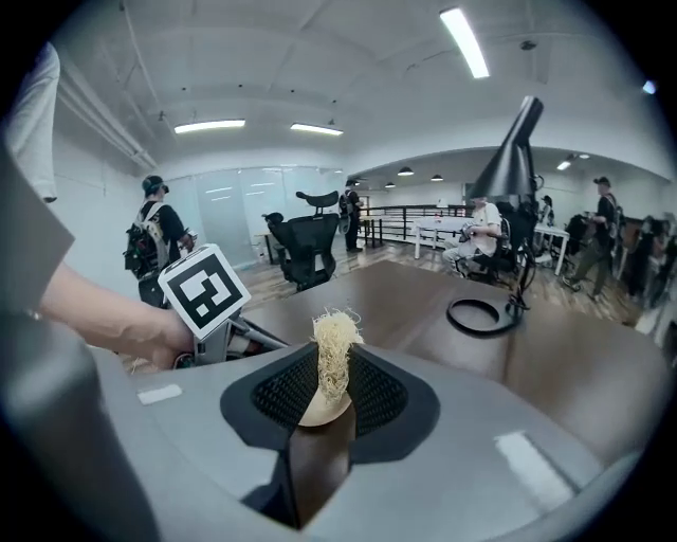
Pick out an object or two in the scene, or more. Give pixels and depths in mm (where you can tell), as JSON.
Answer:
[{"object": "bowl", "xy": [314, 412]}, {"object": "loofah", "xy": [334, 356], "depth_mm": 93}]

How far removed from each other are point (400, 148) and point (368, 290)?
406.7 centimetres

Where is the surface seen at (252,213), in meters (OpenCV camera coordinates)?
(-2.015, -1.259, 3.458)

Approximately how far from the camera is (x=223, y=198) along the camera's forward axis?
9.914 ft

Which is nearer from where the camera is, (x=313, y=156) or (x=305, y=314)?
(x=305, y=314)

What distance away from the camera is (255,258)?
3.71 metres

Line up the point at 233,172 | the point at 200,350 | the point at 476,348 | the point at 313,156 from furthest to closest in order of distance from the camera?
the point at 313,156 > the point at 233,172 > the point at 476,348 > the point at 200,350

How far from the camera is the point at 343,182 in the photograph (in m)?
4.66

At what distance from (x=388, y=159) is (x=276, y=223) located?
133.92 inches

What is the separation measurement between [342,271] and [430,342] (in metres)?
2.34

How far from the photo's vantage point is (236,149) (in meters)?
2.86

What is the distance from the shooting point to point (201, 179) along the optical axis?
2.64m

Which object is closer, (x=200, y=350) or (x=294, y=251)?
(x=200, y=350)

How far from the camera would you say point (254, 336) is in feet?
0.54

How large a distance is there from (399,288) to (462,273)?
1.74 metres

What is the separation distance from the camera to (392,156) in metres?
3.33

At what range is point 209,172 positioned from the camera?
8.853 feet

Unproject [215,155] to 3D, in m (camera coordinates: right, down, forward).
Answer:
(-2.732, -2.496, 2.640)
